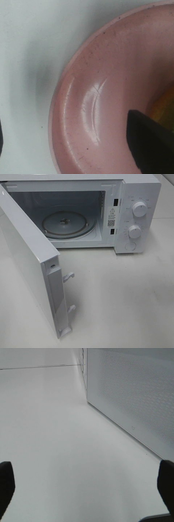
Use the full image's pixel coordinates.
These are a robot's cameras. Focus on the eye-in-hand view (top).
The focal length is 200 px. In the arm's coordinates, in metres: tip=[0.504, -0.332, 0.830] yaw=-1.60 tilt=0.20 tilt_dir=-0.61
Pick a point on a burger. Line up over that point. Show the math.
Burger: pixel (171, 105)
Spot straight below the gripper: (57, 105)
Gap right in the picture ≈ 0.099 m
Gap up in the picture ≈ 0.002 m
Picture right, in the arm's axes = (cos(yaw), sin(yaw)) = (cos(-1.60), sin(-1.60)) = (-0.029, -1.000)
Picture up, in the arm's axes = (-sin(yaw), cos(yaw)) = (1.000, -0.029)
Move = gap right · picture right + gap up · picture up = 0.099 · (-0.029, -1.000) + 0.002 · (1.000, -0.029) = (-0.001, -0.099) m
New position = tip + move = (0.504, -0.332) + (-0.001, -0.099) = (0.503, -0.431) m
Length of the move = √((-0.001)² + (-0.099)²) = 0.099 m
Already lined up (within 0.02 m)? 0.099 ≥ 0.02, so no
